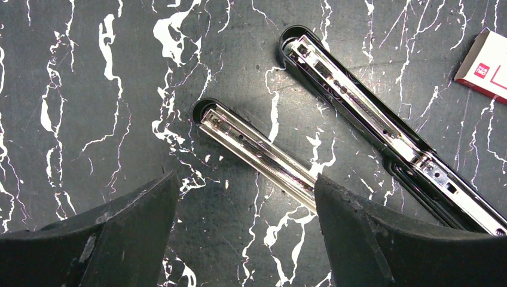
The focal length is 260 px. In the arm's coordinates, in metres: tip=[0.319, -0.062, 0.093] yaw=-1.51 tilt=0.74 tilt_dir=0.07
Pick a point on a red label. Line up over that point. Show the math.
Red label: pixel (481, 71)
Going straight down, the gripper lands at: (246, 159)
Error right in the image ~ 0.184 m
Error up in the image ~ 0.069 m
Image right, in the arm's axes = (cos(yaw), sin(yaw)) = (cos(-1.51), sin(-1.51)) = (0.061, -0.998)
Image up, in the arm's axes = (-sin(yaw), cos(yaw)) = (0.998, 0.061)
Move = error right * image right + error up * image up = 0.184 * (0.061, -0.998) + 0.069 * (0.998, 0.061) = (0.080, -0.179) m
Goal = tip + move = (0.319, -0.062) + (0.080, -0.179) = (0.399, -0.241) m
Length of the move = sqrt(0.080**2 + (-0.179)**2) = 0.196 m
Lined up before moving (within 0.02 m)? 0.196 >= 0.02, so no
